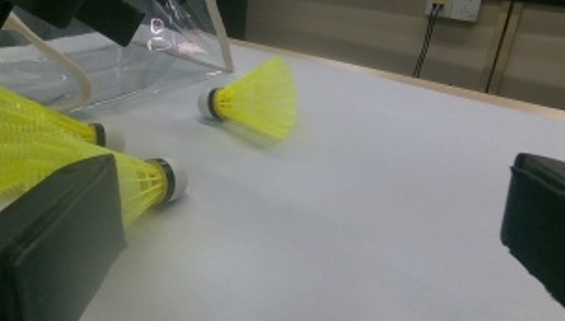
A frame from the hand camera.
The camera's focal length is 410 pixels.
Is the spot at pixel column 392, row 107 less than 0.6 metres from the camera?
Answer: Yes
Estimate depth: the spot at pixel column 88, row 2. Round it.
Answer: 0.22 metres
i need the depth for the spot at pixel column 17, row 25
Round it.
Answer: 0.26 metres
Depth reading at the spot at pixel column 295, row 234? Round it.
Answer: 0.23 metres
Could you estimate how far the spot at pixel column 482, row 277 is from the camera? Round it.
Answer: 0.20 metres
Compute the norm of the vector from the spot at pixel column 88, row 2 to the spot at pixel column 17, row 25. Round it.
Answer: 0.07 metres
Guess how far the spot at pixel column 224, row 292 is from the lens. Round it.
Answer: 0.19 metres
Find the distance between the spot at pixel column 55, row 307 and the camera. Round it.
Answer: 0.06 metres
